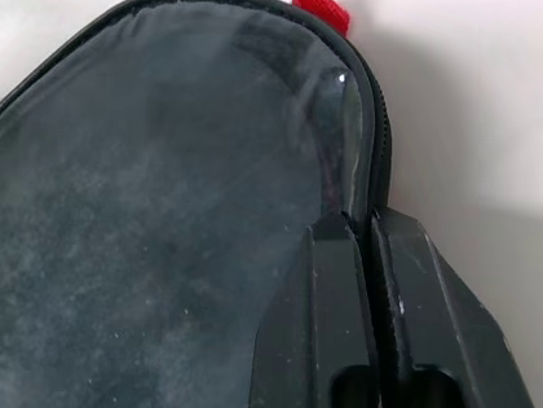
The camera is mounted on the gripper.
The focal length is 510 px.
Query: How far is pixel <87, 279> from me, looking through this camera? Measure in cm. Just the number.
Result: 13.0
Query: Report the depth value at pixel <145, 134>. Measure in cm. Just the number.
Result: 14.0
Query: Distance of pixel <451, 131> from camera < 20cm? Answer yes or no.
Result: yes
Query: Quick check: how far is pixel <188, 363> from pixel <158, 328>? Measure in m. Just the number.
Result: 0.012
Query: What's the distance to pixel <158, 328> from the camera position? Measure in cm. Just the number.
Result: 11.4
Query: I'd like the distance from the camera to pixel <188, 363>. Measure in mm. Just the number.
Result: 107
